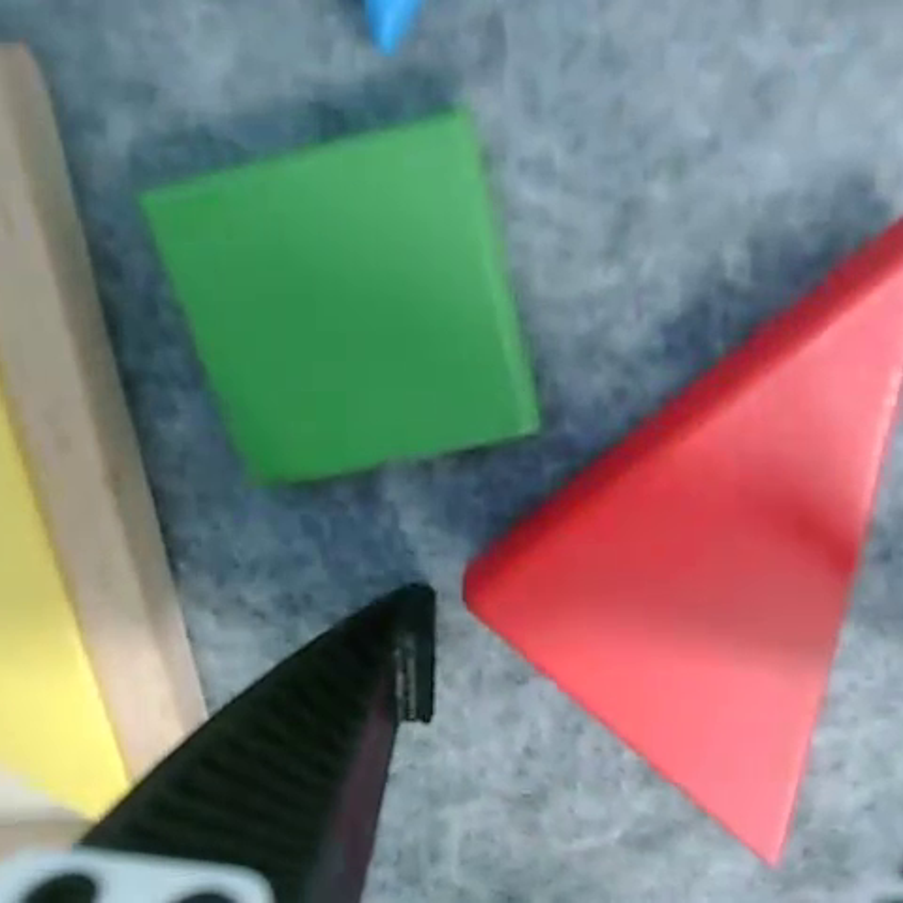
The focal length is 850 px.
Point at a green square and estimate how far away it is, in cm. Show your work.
Location: (345, 290)
Edges: (302, 149), (387, 461)
Apparent span = sqrt((387 - 302)^2 + (461 - 149)^2) = 323 px
Real span ≈ 3.5 cm
Distance = focal length * real span / apparent span = 850 * 3.5 / 323 = 9.2 cm
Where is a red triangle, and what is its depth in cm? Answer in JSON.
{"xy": [712, 586], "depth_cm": 10.6}
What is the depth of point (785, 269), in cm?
9.8
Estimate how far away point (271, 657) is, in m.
0.123
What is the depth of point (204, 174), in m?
0.095
